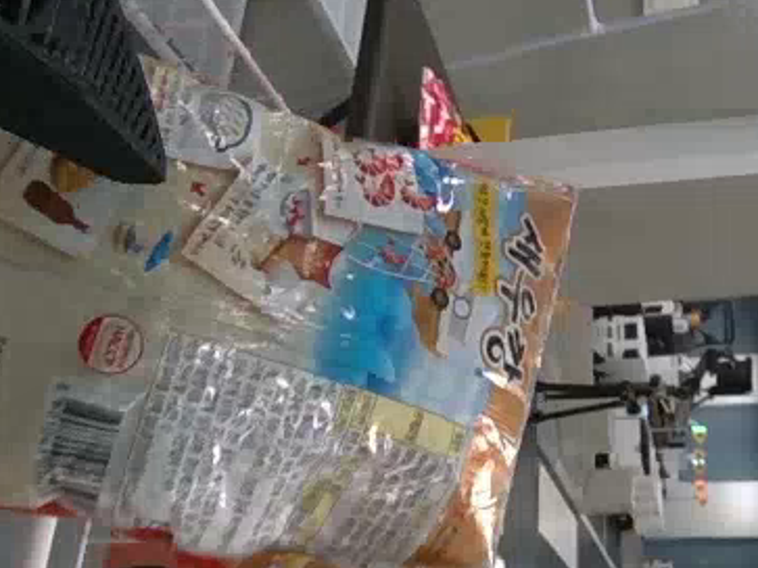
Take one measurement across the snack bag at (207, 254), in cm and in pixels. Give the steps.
Actual size ~ 12.0 cm
Endpoints: (121, 533), (254, 104)
Size in the image = sqrt((254 - 121)**2 + (533 - 104)**2) = 449 px
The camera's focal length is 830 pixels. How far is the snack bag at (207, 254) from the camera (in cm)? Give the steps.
Distance from the camera = focal length * actual size / size in the image = 830 * 12.0 / 449 = 22.2 cm
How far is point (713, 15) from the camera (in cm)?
171.7
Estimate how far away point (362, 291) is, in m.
0.222
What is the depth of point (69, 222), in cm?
20.4
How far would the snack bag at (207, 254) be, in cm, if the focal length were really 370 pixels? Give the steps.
Distance from the camera = focal length * actual size / size in the image = 370 * 12.0 / 449 = 9.9 cm
